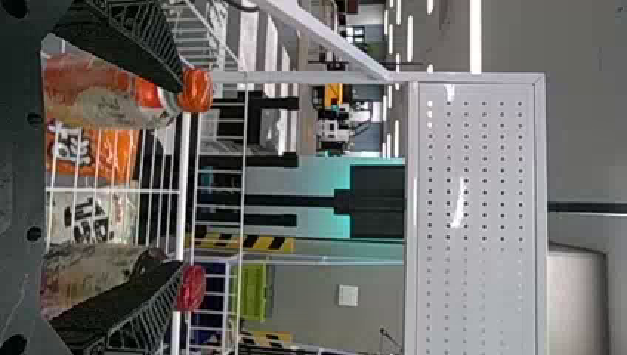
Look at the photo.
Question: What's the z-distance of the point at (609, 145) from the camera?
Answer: About 6 feet from the camera.

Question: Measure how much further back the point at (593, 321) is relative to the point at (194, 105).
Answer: It's 5 feet deeper.

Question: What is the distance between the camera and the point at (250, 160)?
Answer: Around 6 feet.

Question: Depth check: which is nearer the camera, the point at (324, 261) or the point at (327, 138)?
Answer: The point at (324, 261) is nearer.

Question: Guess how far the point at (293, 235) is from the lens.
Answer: Its depth is about 7 feet.

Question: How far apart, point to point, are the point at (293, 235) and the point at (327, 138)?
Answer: ~21 feet

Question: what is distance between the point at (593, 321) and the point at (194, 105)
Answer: ~8 feet

